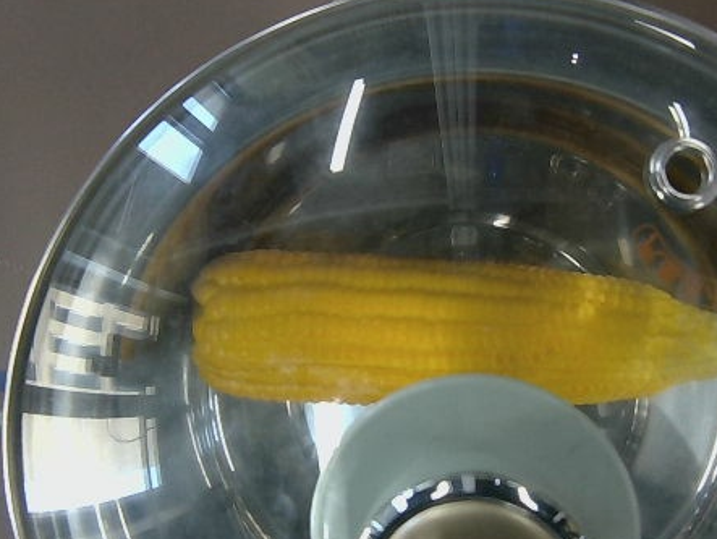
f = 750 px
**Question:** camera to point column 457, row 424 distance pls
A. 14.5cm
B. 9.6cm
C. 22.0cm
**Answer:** A. 14.5cm

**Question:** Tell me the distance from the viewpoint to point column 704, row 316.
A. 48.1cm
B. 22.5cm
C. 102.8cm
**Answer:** B. 22.5cm

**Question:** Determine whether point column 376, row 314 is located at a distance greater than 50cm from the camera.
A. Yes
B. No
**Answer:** B. No

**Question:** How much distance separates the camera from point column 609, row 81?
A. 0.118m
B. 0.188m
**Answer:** B. 0.188m

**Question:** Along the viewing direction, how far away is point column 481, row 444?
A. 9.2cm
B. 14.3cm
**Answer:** B. 14.3cm

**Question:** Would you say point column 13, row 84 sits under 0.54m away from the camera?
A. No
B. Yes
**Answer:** B. Yes

